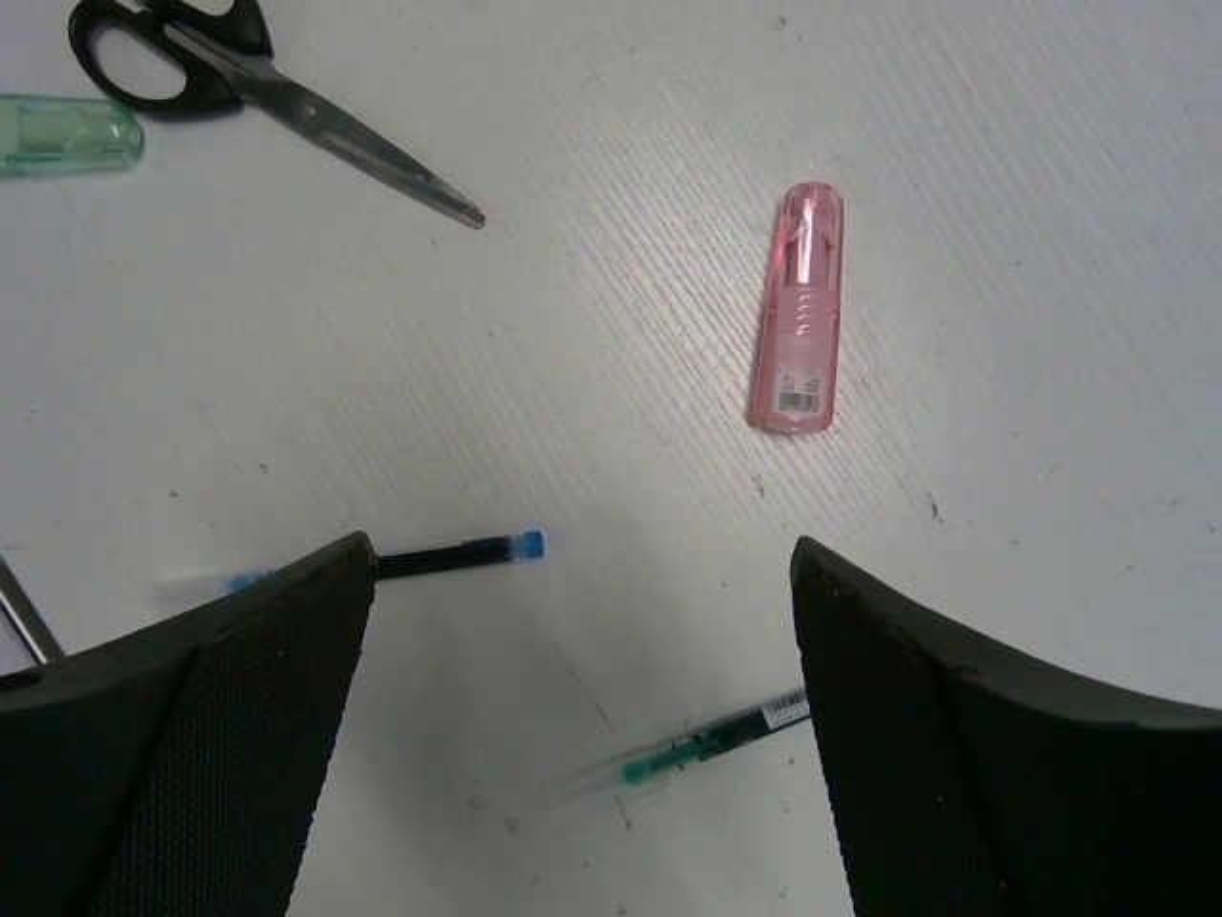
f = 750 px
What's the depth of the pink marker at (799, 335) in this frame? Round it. 25 centimetres
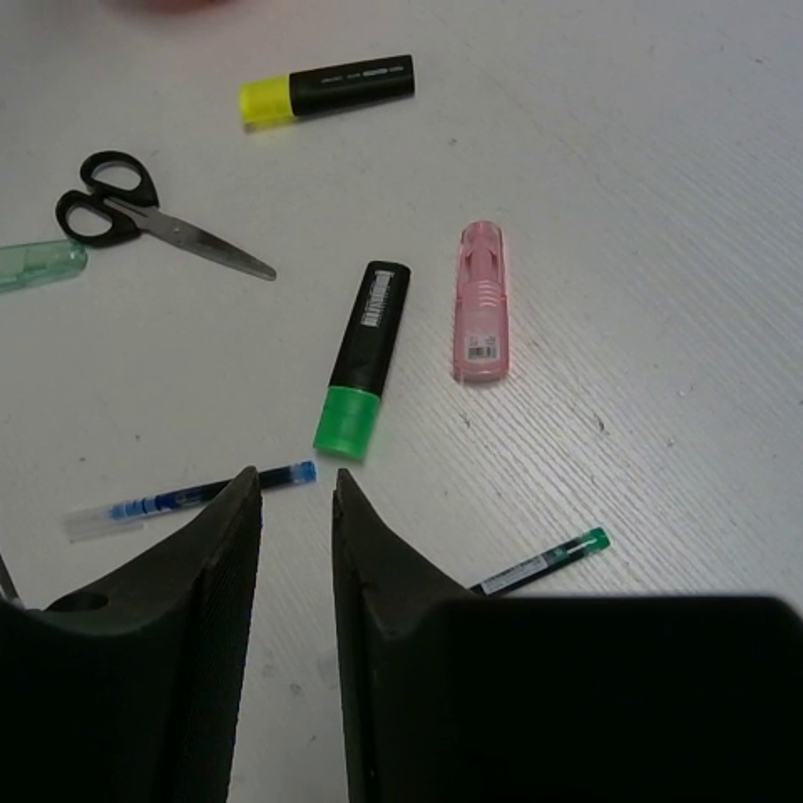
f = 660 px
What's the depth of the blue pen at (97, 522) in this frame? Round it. 35 centimetres
